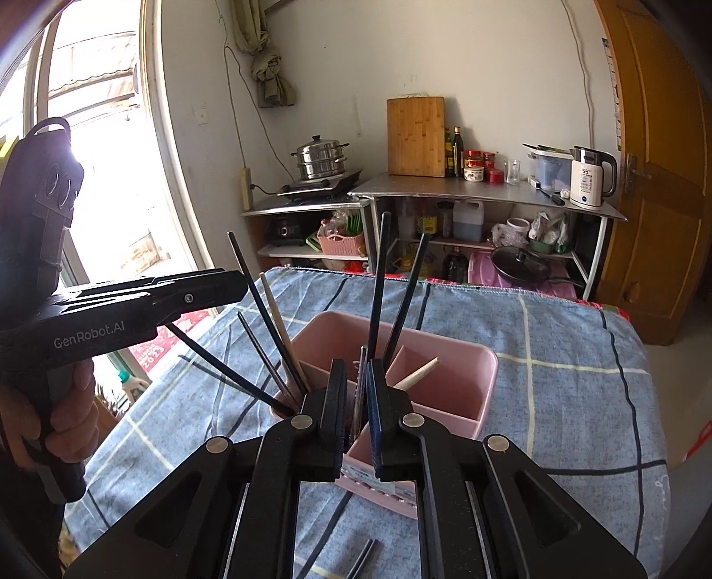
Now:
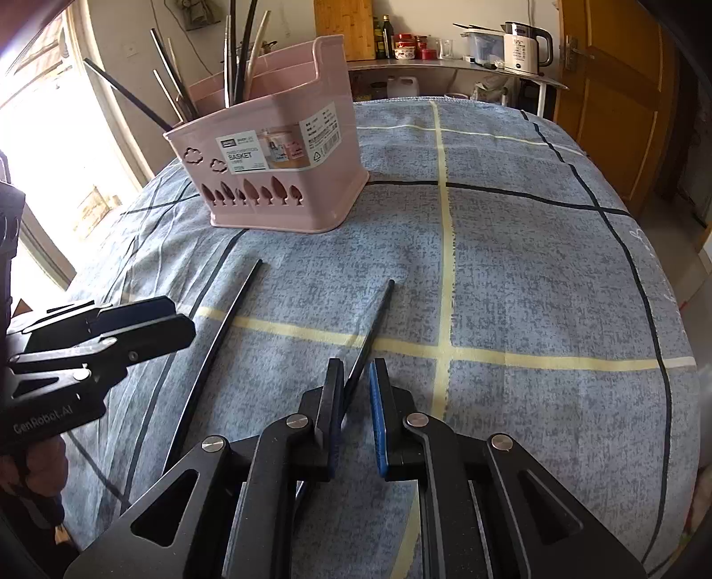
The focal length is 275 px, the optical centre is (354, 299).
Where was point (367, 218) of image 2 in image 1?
hidden
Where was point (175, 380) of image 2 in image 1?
out of view
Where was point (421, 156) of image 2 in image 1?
[514, 422]
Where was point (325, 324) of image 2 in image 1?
out of view
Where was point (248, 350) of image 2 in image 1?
out of view
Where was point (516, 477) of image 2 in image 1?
on the gripper
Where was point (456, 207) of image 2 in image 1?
hidden
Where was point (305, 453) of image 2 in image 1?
on the gripper
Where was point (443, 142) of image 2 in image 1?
[533, 392]
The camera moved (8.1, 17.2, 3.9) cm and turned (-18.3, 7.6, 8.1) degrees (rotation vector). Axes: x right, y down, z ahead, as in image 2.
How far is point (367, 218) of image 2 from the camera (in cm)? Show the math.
Match in image 1: hidden, so can't triangulate
Depth by eye ≈ 20.0 cm
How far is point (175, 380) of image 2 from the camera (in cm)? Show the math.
Match in image 1: out of view, so can't triangulate
Depth by eye ≈ 14.5 cm
